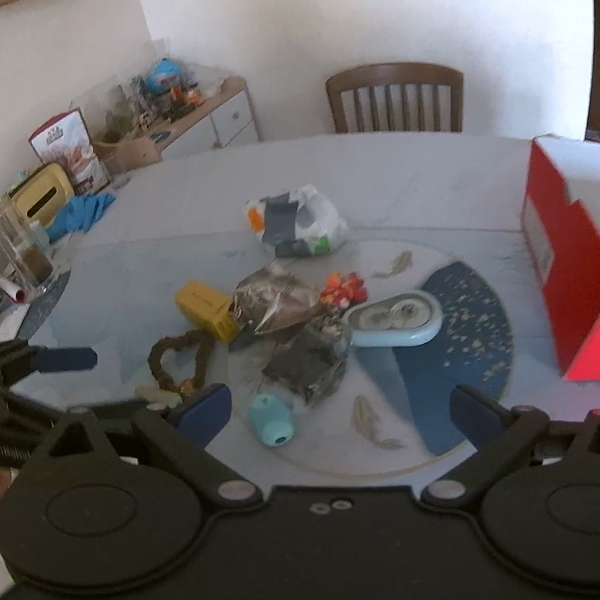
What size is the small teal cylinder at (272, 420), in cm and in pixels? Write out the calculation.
Physical span ≈ 3.9 cm
Edges: (261, 393), (283, 444)
Span in pixels = sqrt((283 - 261)^2 + (444 - 393)^2) = 56 px
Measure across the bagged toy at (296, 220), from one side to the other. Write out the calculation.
Physical span ≈ 6.8 cm
Edges: (288, 192), (307, 255)
Span in pixels = sqrt((307 - 288)^2 + (255 - 192)^2) = 66 px
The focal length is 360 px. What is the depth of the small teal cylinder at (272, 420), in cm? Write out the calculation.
Depth = focal length * physical span / span in pixels = 360 * 3.9 / 56 = 25.1 cm
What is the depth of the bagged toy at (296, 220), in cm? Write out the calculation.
Depth = focal length * physical span / span in pixels = 360 * 6.8 / 66 = 37.1 cm
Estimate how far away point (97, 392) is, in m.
0.289
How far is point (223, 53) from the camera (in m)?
1.017
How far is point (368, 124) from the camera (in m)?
1.122
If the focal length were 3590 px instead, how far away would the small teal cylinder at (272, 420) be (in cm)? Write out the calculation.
Depth = focal length * physical span / span in pixels = 3590 * 3.9 / 56 = 250.0 cm
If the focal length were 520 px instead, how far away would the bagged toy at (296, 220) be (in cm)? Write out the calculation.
Depth = focal length * physical span / span in pixels = 520 * 6.8 / 66 = 53.6 cm
